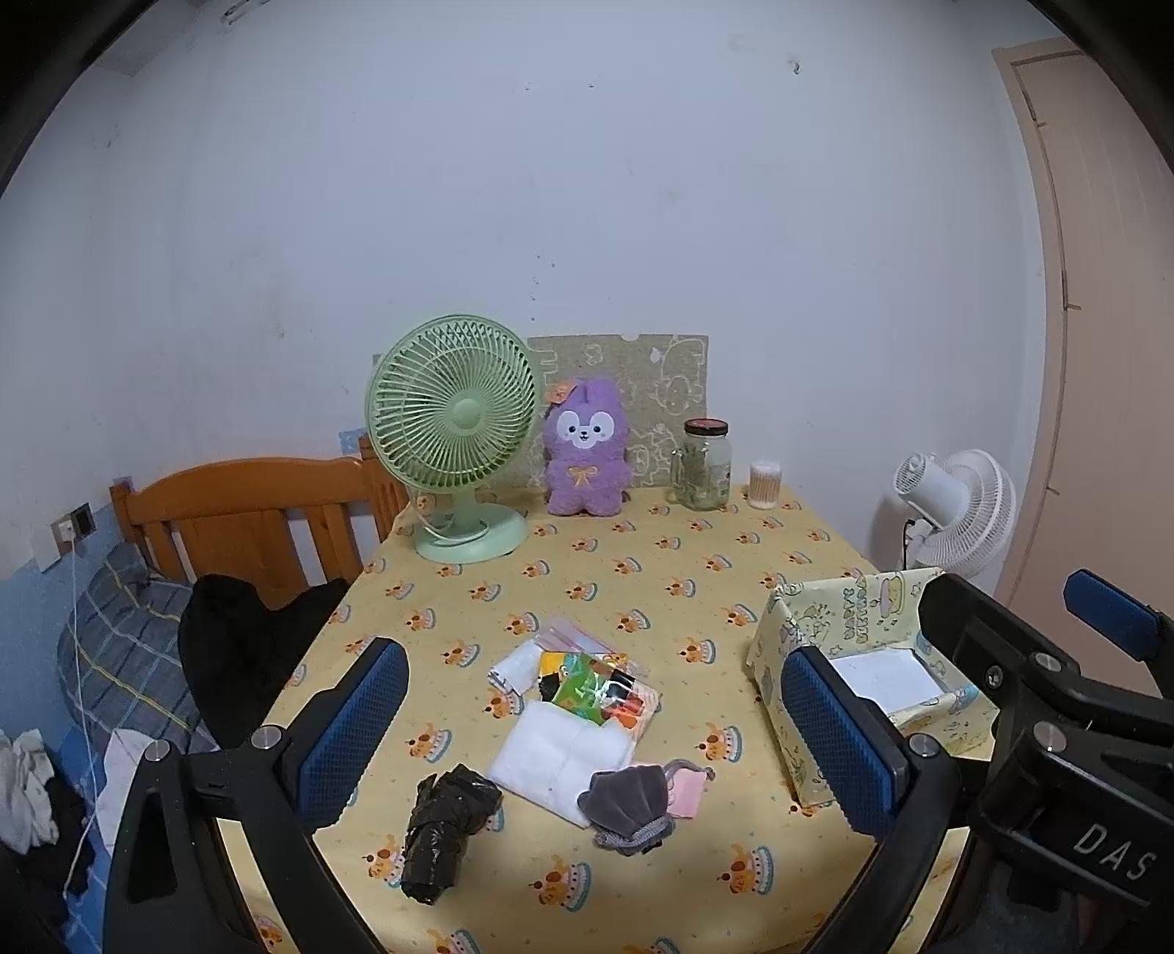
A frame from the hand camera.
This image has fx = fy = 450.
the on-screen vertical direction for getting the black plastic bag @ (454, 806) to the purple plush toy is up
The way the purple plush toy must go, vertically in the frame, to land at the white cloth @ (552, 753) is down.
Pushing the purple plush toy to the white cloth @ (552, 753) moves it, in depth from the camera, closer
the depth move for the black plastic bag @ (454, 806) to reach the purple plush toy, relative to the camera, is farther
